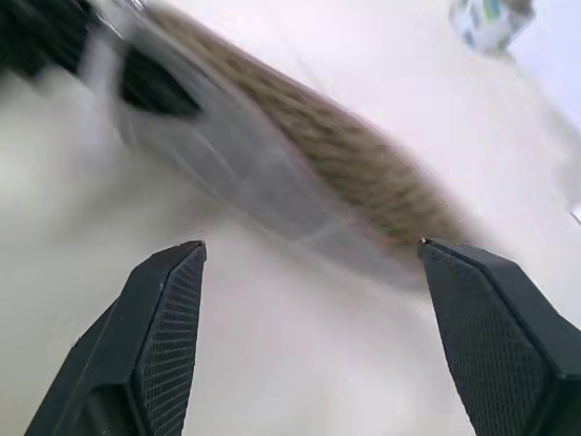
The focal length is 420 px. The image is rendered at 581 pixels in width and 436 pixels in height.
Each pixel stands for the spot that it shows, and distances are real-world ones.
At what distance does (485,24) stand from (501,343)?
586 mm

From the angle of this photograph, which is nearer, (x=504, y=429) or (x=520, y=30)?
(x=504, y=429)

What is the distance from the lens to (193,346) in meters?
0.087

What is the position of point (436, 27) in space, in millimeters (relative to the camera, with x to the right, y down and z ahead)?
(200, -260, 578)

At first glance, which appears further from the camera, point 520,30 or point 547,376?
point 520,30

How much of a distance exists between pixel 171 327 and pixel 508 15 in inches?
23.98

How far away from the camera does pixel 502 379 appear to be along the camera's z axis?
0.068 meters

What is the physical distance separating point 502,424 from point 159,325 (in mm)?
58

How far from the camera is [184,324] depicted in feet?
0.259

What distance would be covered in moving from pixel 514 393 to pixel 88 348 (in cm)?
6.6

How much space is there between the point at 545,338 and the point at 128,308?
0.213ft

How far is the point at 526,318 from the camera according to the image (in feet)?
0.214

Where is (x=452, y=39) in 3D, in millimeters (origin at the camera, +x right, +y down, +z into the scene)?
(221, -244, 576)

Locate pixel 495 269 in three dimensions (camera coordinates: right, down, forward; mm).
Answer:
(37, 9, 76)

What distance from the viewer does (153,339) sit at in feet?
0.205

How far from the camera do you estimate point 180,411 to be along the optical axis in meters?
0.075

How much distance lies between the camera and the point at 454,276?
0.283 ft

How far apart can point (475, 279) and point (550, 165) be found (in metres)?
0.510

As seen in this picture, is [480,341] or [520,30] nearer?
[480,341]

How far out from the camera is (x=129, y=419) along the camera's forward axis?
5.8cm

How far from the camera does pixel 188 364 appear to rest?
8.0cm
